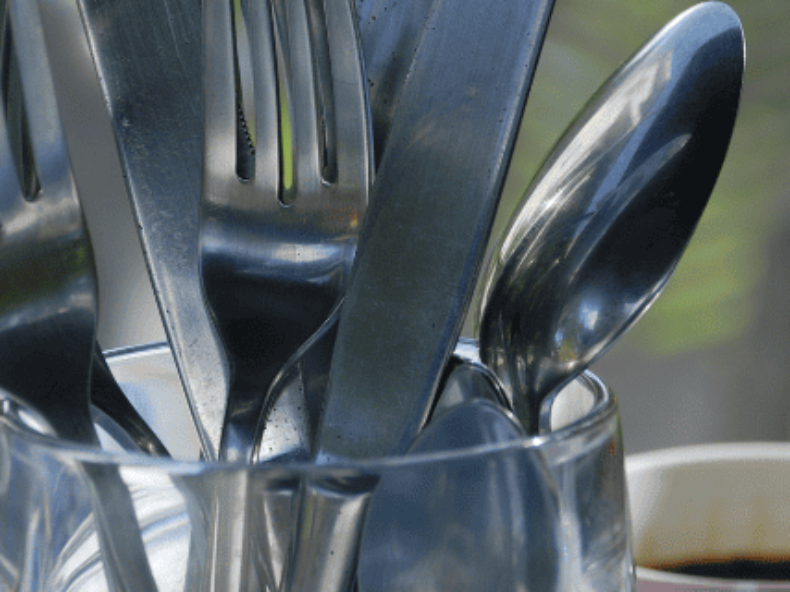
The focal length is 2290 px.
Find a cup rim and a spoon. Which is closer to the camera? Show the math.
Cup rim: at (328, 470), depth ≈ 29.5 cm
Spoon: at (613, 209), depth ≈ 33.7 cm
Comparison: 29.5 < 33.7
Closer to the camera: cup rim
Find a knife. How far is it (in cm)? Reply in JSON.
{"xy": [461, 121], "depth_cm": 31.8}
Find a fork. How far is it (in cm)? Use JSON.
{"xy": [246, 139], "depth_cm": 33.2}
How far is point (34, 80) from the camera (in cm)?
32.9
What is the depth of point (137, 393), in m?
0.35
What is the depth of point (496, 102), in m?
0.32
